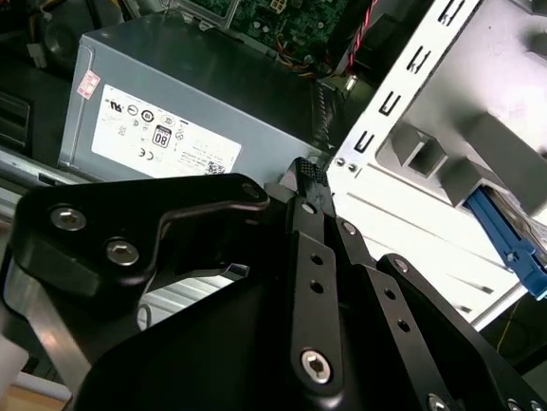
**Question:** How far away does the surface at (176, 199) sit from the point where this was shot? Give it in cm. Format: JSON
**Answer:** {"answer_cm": 9}

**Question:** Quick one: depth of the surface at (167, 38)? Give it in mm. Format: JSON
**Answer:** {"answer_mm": 235}

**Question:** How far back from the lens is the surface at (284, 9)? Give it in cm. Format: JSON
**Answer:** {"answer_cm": 29}

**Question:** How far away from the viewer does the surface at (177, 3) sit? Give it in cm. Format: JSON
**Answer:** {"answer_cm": 28}

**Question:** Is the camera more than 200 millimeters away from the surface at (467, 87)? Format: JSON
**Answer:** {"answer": true}

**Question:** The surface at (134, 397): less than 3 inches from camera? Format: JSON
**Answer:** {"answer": true}

